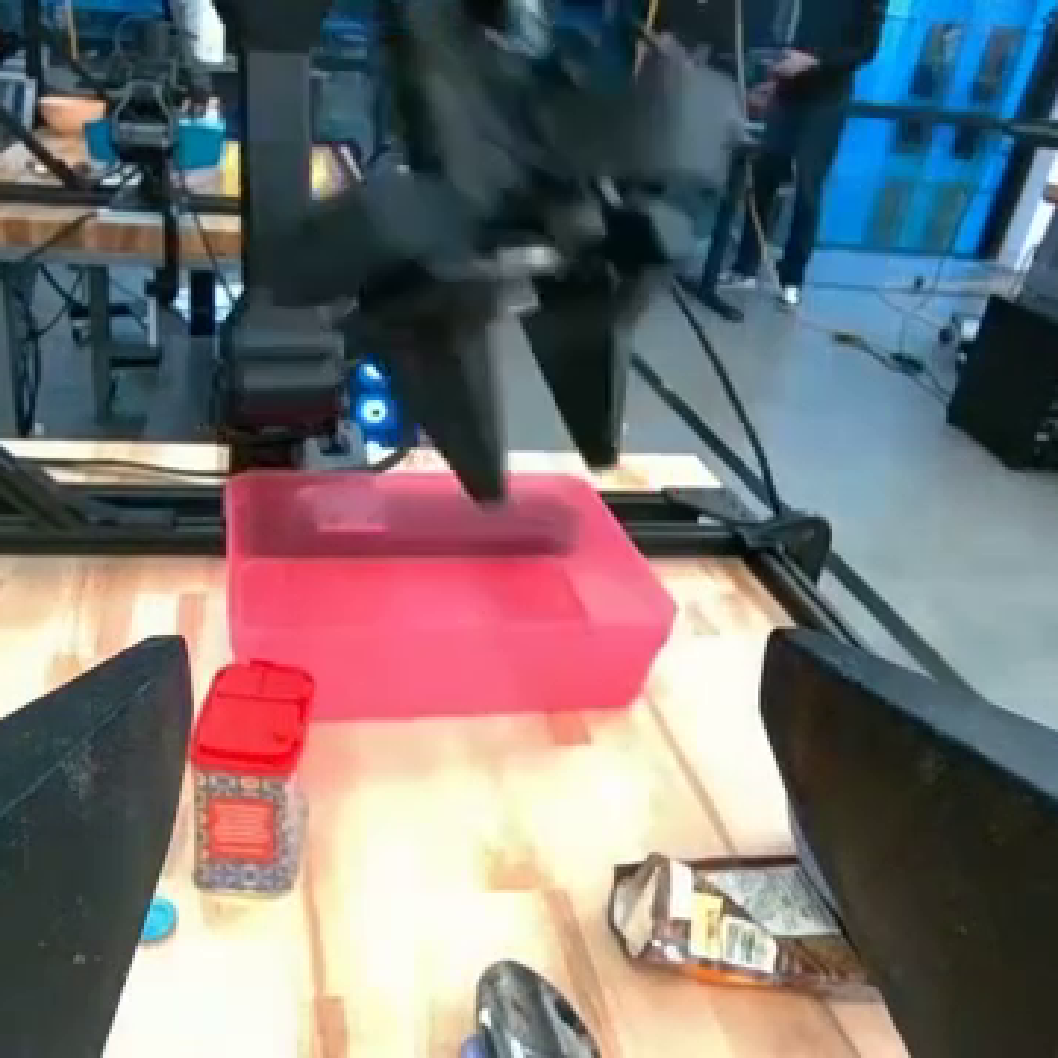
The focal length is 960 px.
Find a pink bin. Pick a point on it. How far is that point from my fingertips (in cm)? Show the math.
Where the fingertips would meet: pixel (502, 686), depth ≈ 10.9 cm
Pink bin: pixel (436, 586), depth ≈ 66.0 cm
Ahead = object depth - fingertip depth = 66.0 - 10.9 = 55.1 cm
Right of the fingertips ≈ 0.8 cm
Down from the fingertips ≈ 2.5 cm
Straight-line distance = √(ahead² + right² + down²) = √(55.1² + 0.8² + 2.5²) = 55.2 cm
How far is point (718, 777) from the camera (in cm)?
52.3
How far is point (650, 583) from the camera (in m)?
0.556
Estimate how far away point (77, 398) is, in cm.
259.0
